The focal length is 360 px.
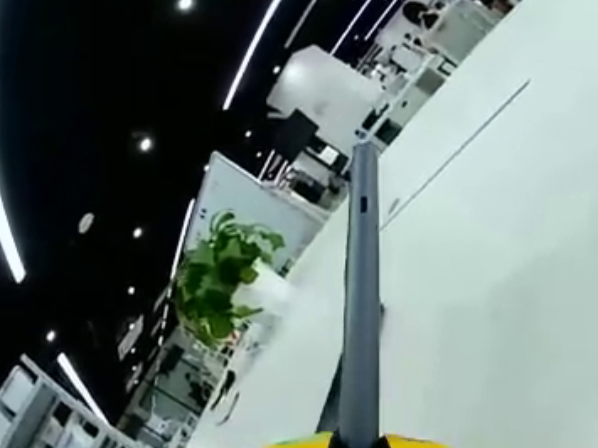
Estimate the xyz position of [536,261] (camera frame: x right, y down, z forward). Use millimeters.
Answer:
(111, 15, 140)

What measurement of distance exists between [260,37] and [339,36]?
2163 millimetres

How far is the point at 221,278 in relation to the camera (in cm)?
78.9

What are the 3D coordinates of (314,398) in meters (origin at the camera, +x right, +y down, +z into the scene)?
(0.011, 0.160, 0.300)

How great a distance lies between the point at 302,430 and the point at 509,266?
22.4cm

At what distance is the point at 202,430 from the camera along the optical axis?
0.983m

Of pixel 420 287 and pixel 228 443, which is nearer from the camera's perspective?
pixel 420 287

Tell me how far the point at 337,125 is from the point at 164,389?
5.115 m

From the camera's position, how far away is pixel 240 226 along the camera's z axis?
92.8 centimetres

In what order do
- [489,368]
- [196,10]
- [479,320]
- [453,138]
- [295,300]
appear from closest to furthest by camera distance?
[489,368], [479,320], [453,138], [295,300], [196,10]

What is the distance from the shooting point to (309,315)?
1.794ft

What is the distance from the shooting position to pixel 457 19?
6.477 ft

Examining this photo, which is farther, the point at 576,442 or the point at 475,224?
the point at 475,224

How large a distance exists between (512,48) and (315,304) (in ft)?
1.706

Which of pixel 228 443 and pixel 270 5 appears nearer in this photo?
pixel 228 443

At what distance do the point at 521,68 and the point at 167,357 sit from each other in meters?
5.820

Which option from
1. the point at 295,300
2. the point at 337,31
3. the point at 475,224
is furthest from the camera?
the point at 337,31

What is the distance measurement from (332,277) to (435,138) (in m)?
0.276

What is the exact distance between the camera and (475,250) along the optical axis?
203mm

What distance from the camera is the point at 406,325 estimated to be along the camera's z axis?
0.745 ft

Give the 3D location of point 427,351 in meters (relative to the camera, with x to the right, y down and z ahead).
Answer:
(0.072, 0.072, 0.183)

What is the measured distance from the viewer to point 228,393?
93.0 cm

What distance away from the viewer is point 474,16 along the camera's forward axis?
1.915 m
